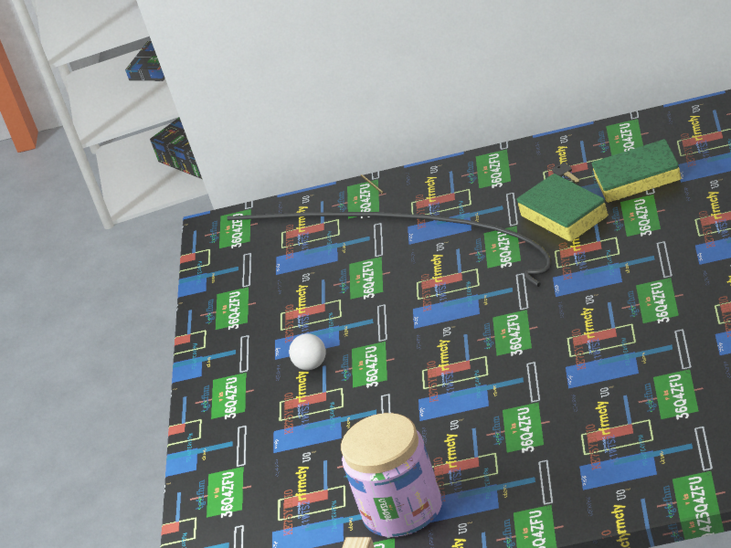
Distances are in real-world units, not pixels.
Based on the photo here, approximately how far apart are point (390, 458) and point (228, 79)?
0.959 m

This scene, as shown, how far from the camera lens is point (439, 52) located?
3323 millimetres

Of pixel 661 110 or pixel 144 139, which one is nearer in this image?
pixel 661 110

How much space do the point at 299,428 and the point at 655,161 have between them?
1.859ft

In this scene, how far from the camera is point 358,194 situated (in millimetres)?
3127

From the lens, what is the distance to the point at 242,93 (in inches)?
132.09

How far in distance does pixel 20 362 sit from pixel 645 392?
1769mm

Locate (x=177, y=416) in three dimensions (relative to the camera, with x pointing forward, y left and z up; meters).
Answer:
(2.858, 0.221, -0.167)

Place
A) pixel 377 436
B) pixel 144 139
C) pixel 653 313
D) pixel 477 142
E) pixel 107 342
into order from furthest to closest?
pixel 144 139 > pixel 107 342 > pixel 477 142 > pixel 653 313 > pixel 377 436

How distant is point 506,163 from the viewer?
3.096 m

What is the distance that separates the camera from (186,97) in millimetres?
3357

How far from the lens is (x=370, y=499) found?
2557 millimetres

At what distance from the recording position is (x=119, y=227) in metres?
4.448

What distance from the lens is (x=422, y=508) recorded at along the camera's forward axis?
2571mm

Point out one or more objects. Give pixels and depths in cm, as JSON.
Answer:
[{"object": "sponge", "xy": [562, 207], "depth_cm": 293.9}, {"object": "ball", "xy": [307, 352], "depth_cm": 283.3}]

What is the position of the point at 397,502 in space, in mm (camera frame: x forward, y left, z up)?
(2554, -33, -241)

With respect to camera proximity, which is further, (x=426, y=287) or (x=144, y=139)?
(x=144, y=139)

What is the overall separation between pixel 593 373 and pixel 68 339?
5.499 ft
